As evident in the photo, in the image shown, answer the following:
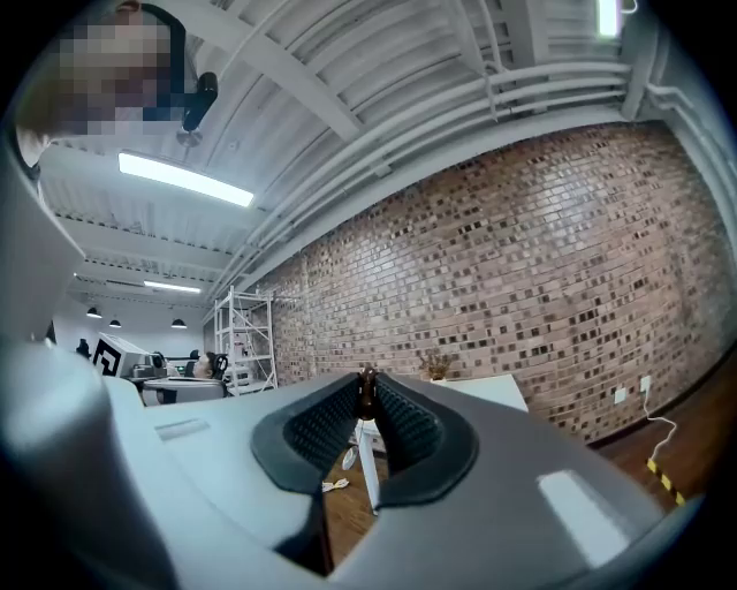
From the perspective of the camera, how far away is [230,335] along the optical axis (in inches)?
71.31

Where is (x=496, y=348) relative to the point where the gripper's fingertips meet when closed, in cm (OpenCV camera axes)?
(80.5, 31.0, 81.6)

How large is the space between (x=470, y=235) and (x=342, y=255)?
1.177 meters

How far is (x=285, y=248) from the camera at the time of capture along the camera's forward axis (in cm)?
243.9

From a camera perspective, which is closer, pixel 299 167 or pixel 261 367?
pixel 299 167

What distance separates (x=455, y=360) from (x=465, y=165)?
1511mm

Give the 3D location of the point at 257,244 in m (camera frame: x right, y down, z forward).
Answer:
(-1.614, -0.660, 2.213)

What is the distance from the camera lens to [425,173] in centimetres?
132.9

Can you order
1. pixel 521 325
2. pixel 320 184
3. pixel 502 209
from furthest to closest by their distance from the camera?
pixel 320 184
pixel 502 209
pixel 521 325

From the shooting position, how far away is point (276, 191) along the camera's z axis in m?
1.869

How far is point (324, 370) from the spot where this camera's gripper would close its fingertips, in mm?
1827

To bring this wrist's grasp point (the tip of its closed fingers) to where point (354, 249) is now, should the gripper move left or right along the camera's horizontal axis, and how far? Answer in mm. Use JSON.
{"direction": "left", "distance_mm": 144}

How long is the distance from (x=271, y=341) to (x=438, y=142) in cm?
309.8

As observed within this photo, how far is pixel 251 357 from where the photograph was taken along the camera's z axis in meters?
2.031

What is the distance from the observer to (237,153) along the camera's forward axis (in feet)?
4.052

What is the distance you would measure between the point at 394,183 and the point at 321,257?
3.584 ft

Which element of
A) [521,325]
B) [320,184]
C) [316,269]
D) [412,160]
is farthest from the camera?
[316,269]

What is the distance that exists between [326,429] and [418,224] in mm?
1457

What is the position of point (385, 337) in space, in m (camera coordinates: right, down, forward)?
(0.125, 0.372, 1.368)

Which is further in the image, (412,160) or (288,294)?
(288,294)

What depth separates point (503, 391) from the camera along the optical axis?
2.259 ft

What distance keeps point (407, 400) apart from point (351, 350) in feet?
5.102

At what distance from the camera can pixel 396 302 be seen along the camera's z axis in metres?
1.353

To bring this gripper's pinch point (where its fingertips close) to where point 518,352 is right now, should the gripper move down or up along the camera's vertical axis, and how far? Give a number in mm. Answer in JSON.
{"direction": "down", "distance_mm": 323}

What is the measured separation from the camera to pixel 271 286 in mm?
2546

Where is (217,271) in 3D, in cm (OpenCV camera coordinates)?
(-295.7, -37.6, 273.4)

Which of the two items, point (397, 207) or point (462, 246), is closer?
point (462, 246)
